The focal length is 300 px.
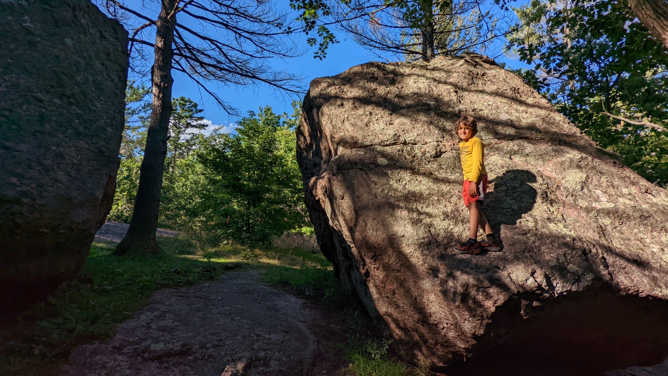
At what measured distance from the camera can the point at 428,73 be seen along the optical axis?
5320mm

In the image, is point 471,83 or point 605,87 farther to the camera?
point 605,87

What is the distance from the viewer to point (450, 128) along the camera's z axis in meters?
4.64

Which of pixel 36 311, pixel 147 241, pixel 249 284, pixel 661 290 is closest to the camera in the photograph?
pixel 661 290

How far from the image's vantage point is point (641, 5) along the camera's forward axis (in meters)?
4.31

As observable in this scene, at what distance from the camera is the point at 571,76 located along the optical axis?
8562mm

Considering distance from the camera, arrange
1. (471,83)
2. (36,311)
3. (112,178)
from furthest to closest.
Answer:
1. (471,83)
2. (112,178)
3. (36,311)

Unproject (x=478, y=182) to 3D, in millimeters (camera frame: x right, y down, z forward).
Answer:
(1606, -64, 3361)

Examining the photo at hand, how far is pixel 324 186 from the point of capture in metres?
4.43

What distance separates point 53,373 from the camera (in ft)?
8.61

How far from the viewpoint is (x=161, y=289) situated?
16.4ft

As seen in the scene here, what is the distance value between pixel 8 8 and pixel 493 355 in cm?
671

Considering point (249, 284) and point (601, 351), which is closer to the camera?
point (601, 351)

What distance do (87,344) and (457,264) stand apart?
383 centimetres

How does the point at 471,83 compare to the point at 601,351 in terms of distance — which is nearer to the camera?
the point at 601,351

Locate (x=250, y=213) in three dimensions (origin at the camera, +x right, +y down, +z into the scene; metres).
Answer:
(-3.07, 0.93, 11.12)

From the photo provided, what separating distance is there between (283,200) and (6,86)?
28.5ft

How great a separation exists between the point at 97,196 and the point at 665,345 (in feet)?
22.1

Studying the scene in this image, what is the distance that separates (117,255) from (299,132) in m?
5.07

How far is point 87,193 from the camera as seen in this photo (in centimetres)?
365

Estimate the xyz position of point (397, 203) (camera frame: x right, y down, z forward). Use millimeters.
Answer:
(778, 194, 3717)

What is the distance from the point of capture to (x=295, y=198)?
43.4 ft

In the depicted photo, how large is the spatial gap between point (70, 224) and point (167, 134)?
5.36m
